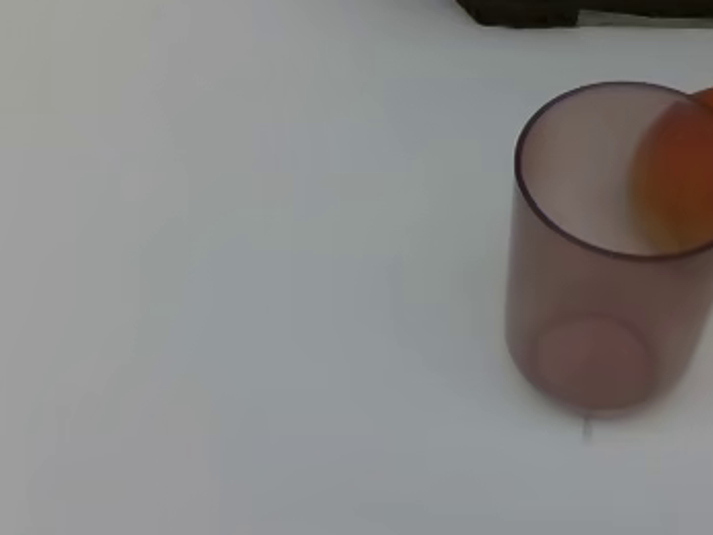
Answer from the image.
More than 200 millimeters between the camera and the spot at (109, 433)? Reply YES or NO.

YES

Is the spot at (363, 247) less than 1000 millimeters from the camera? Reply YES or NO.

YES

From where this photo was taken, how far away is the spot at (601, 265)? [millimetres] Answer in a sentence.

The camera sees the spot at (601, 265) at a depth of 346 millimeters.

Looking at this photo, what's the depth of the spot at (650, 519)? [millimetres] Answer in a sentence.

The camera is separated from the spot at (650, 519) by 404 millimeters.

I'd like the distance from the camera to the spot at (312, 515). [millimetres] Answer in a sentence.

Looking through the camera, the spot at (312, 515) is about 409 millimeters away.

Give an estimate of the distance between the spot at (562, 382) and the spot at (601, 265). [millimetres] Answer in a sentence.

The spot at (601, 265) lies at a distance from the spot at (562, 382) of about 74 millimeters.

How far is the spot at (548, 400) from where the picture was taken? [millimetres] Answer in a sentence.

The estimated depth of the spot at (548, 400) from the camera is 430 millimeters.

